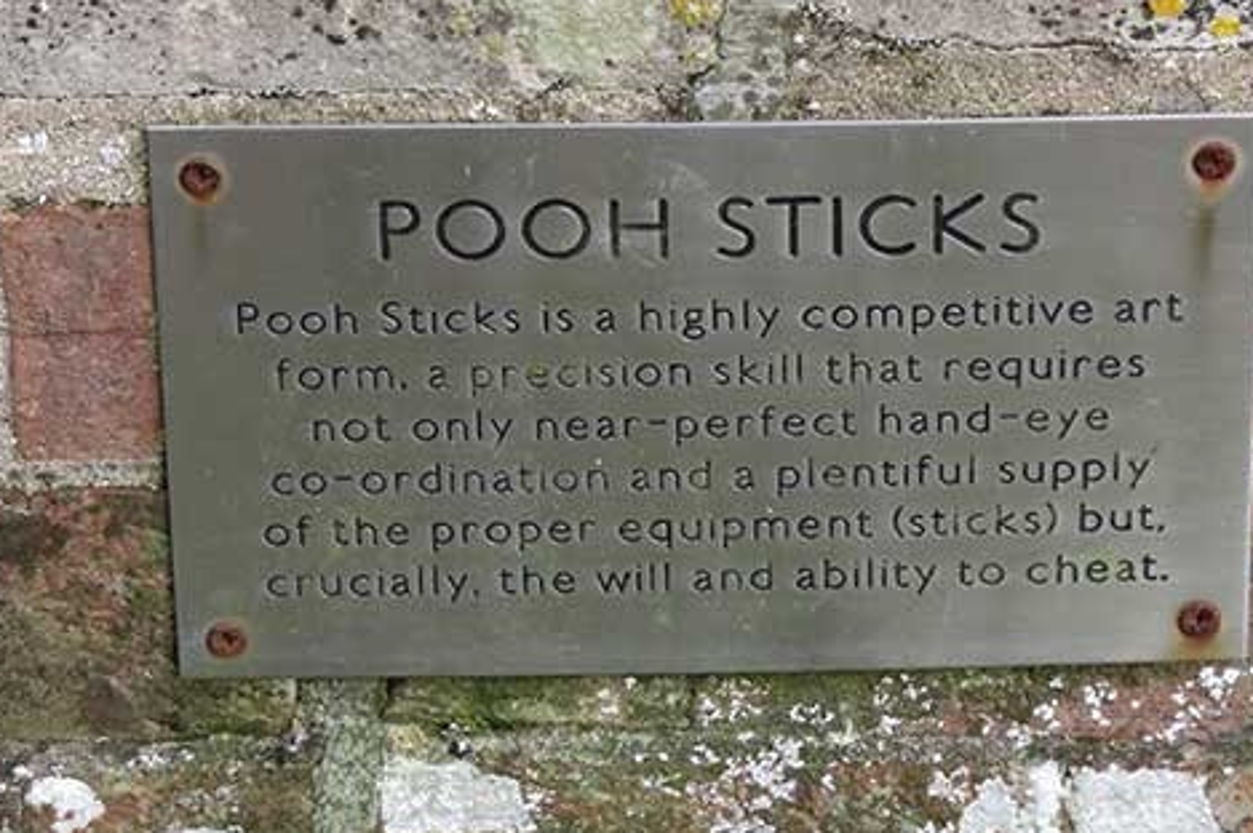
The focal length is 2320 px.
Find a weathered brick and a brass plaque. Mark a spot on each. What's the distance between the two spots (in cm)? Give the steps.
Weathered brick: at (1123, 695), depth ≈ 59.5 cm
Brass plaque: at (703, 391), depth ≈ 57.1 cm
Difference in the image plane ≈ 13.3 cm
Depth difference = 59.5 - 57.1 = 2.4 cm
Distance = sqrt(difference in the image plane^2 + depth difference^2) = sqrt(13.3^2 + 2.4^2) = 13.5 cm
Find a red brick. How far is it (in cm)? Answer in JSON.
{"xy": [81, 332], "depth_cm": 57.3}
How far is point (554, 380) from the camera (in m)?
0.569
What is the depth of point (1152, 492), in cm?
58.1
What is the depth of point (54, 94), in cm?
56.5
